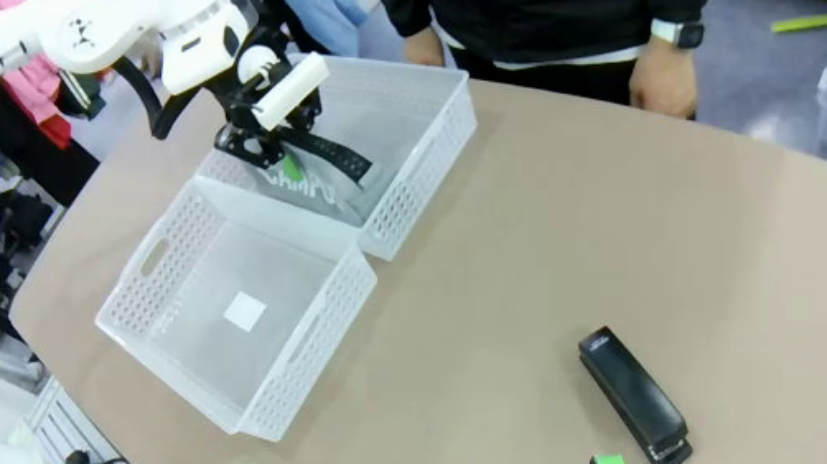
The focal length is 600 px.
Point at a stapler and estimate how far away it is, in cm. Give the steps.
Location: (635, 395)
Endpoints: (616, 411), (657, 383)
Apparent span = √((657 − 616)² + (411 − 383)²) = 50 px
Actual span ≈ 3.6 cm
Distance from the camera = focal length × actual span ÷ apparent span = 600 × 3.6 ÷ 50 = 43.2 cm
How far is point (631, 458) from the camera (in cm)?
43.5
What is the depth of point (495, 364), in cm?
51.6
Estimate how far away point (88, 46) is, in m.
0.424
